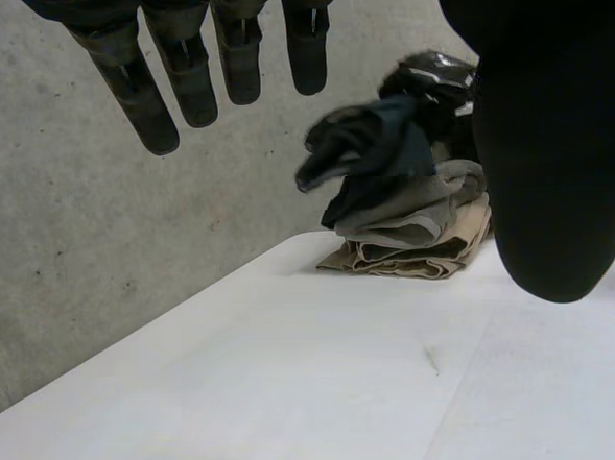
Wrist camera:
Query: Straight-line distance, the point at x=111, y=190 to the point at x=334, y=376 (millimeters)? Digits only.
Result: 487
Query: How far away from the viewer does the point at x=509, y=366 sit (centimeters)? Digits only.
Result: 36.5
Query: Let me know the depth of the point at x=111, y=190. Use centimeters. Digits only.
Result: 68.0
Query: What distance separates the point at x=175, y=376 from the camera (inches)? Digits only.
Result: 20.0
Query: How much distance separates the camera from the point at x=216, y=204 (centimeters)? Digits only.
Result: 84.5
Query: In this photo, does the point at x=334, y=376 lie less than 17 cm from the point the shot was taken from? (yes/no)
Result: No.
